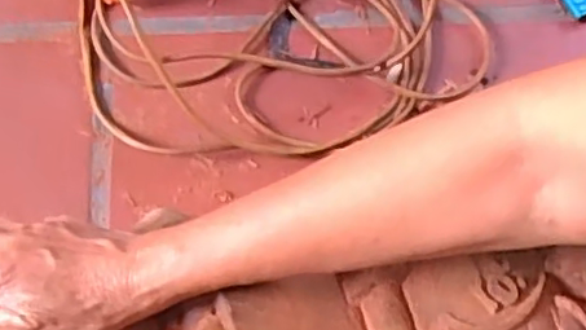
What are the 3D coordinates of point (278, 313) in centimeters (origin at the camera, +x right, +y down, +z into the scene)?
(-0.8, 8.1, 43.2)

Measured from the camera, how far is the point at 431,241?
36.0cm

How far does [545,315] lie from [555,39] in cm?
41.7

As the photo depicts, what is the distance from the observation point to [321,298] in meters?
0.448

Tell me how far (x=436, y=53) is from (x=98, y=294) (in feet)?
1.461

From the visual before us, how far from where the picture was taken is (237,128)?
690mm

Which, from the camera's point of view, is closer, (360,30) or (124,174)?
(124,174)

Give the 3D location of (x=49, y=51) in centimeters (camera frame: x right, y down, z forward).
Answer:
(-22.6, -10.6, 71.6)

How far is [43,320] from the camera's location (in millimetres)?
427

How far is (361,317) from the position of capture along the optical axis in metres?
0.443

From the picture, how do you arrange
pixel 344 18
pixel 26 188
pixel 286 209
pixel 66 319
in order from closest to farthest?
1. pixel 286 209
2. pixel 66 319
3. pixel 26 188
4. pixel 344 18

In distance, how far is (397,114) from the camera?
2.298ft

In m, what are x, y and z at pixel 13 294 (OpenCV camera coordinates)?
(-0.153, 0.071, 0.431)

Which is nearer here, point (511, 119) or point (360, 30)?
point (511, 119)

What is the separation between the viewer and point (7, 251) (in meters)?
0.442

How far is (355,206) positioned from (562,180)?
93 millimetres

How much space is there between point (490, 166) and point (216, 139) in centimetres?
37.5

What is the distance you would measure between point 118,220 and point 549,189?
0.418 metres

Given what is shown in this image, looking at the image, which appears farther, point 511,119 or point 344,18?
point 344,18

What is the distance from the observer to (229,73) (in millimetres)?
709

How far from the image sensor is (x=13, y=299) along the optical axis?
0.430 meters

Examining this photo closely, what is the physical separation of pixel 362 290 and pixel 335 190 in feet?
0.324

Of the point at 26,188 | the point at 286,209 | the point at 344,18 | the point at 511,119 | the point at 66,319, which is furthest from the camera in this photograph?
the point at 344,18
